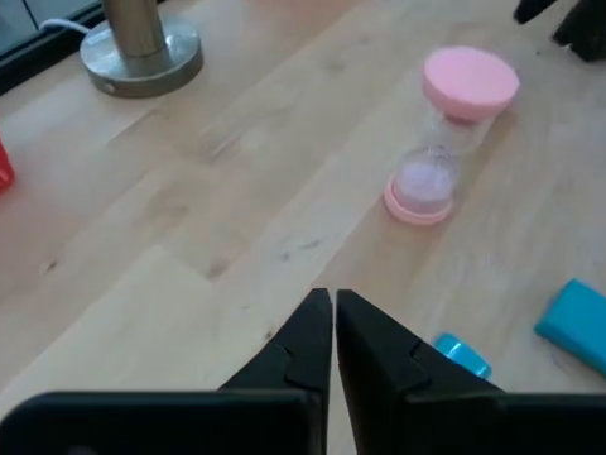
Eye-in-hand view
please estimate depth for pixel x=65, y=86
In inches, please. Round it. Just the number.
13

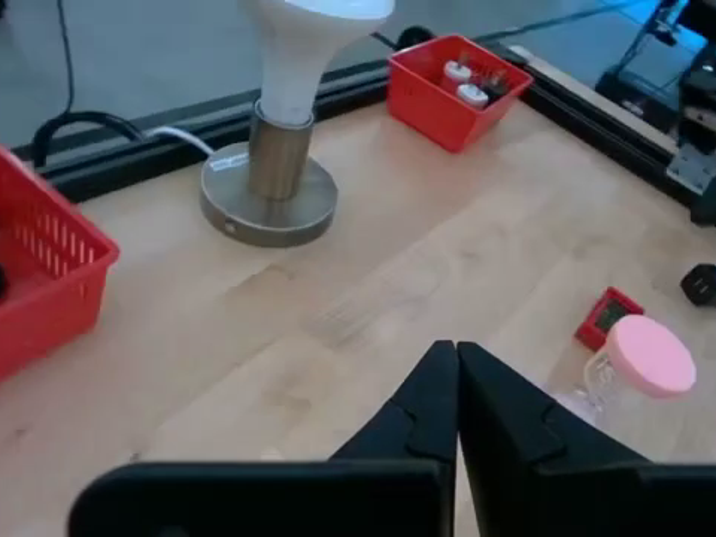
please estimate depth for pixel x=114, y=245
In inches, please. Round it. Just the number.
10

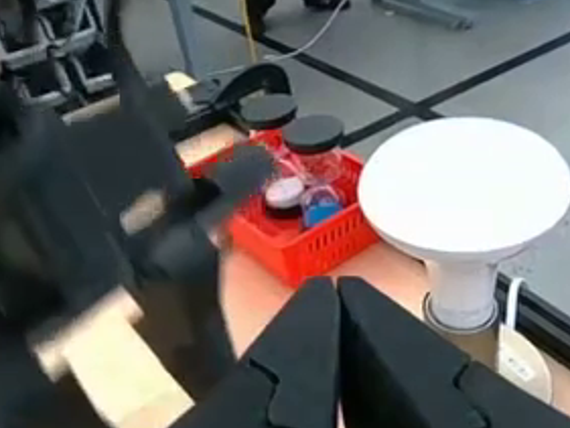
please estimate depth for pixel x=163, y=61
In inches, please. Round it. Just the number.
119

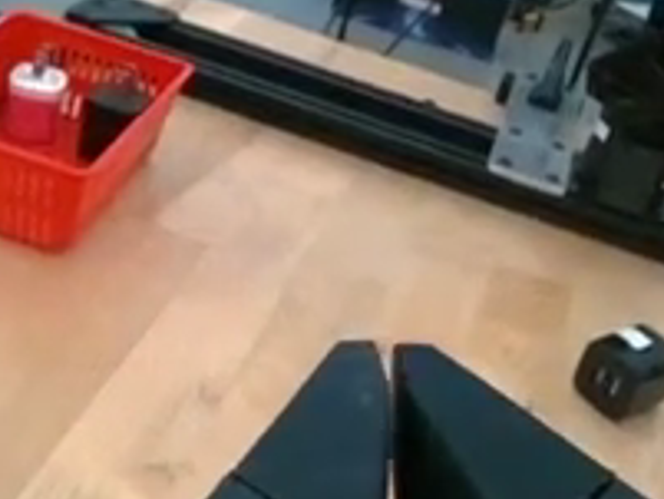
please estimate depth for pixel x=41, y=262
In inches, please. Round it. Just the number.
20

